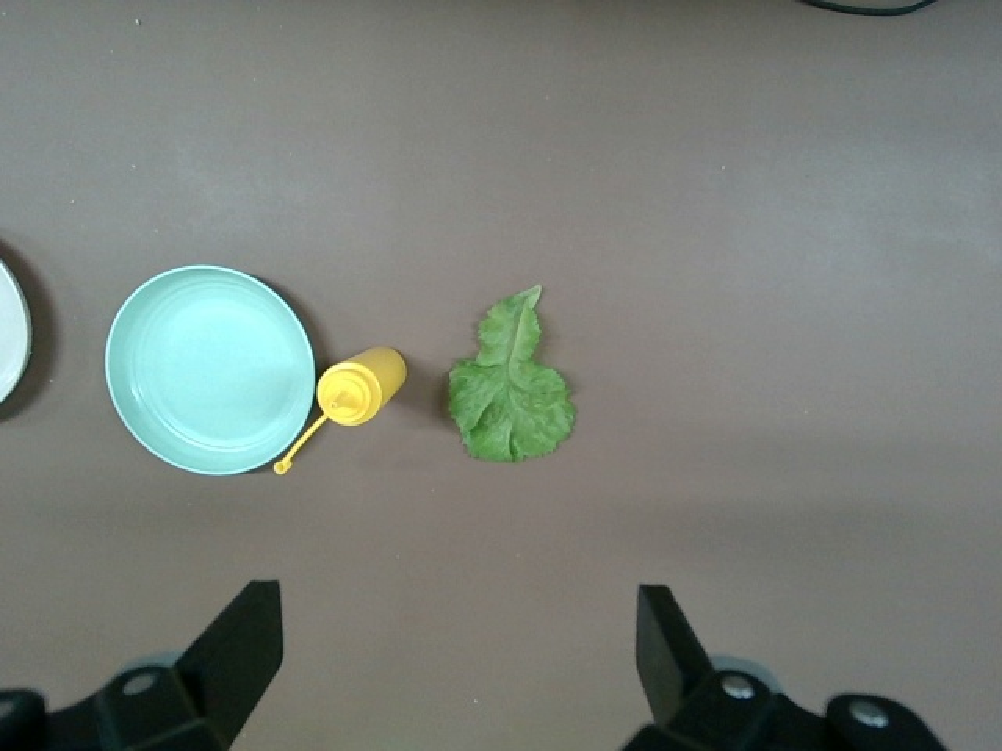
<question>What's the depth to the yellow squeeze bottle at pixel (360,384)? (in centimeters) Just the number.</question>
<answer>43.4</answer>
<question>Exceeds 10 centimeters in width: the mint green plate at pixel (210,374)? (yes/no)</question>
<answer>Yes</answer>
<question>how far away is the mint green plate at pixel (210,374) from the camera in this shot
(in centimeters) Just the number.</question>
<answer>58.4</answer>
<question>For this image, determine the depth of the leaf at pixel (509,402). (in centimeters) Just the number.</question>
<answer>57.5</answer>
